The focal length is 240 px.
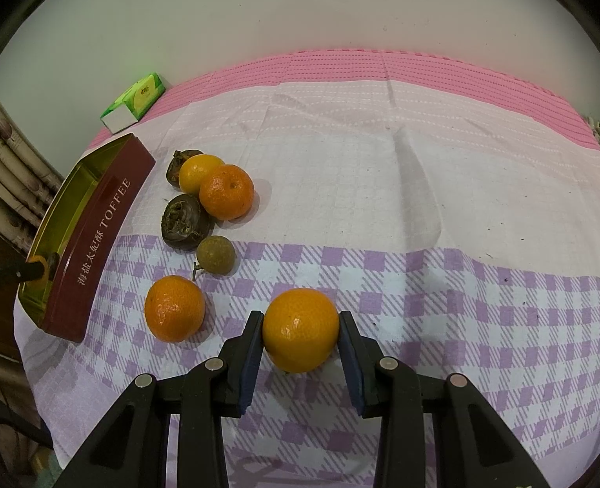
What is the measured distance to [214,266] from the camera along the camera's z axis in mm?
137

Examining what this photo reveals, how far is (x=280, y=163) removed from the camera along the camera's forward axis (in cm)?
19.0

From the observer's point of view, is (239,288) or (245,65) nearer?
(239,288)

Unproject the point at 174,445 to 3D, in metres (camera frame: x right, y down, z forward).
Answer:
(-0.081, 0.128, 0.098)

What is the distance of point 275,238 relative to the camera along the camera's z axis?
15.6 centimetres

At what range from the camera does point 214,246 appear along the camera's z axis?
13.7 centimetres

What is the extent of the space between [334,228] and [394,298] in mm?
57

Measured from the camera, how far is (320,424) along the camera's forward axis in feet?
0.321

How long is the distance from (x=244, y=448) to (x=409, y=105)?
0.318 metres

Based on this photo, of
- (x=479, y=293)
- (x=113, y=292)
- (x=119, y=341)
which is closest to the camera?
(x=479, y=293)

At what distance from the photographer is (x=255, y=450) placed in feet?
0.309

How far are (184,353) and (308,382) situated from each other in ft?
0.261

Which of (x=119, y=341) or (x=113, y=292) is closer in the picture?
(x=119, y=341)

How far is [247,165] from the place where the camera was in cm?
19.7

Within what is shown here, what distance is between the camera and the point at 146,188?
0.220 meters

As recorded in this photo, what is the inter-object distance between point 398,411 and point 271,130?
23.6 cm

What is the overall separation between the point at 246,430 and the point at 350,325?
84 millimetres

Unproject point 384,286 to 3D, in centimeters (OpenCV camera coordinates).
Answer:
(4.7, 2.3, 12.7)

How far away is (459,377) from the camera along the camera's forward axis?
61 mm

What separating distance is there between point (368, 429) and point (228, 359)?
80mm

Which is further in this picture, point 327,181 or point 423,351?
point 327,181

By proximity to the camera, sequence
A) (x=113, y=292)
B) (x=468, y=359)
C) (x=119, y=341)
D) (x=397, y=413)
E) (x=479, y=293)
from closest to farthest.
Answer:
(x=397, y=413), (x=468, y=359), (x=479, y=293), (x=119, y=341), (x=113, y=292)

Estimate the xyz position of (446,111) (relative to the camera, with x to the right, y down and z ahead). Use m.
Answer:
(0.155, -0.144, 0.194)
